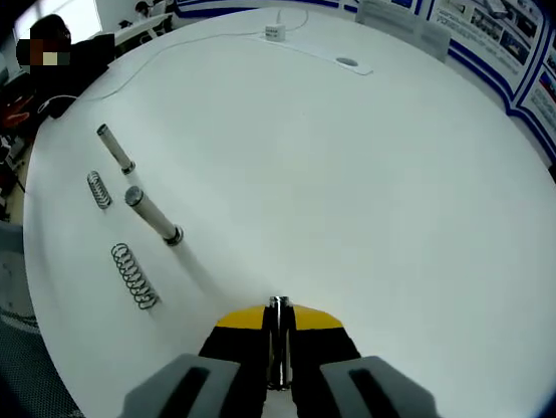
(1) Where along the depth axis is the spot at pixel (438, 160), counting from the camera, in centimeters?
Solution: 19.0 cm
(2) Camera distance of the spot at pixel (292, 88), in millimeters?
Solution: 239 mm
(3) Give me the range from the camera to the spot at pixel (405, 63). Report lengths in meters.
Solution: 0.352 m
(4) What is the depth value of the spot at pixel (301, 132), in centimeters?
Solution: 19.7 cm
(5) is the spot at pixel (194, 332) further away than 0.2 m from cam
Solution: no
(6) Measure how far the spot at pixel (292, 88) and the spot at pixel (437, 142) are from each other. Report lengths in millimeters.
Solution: 201 mm
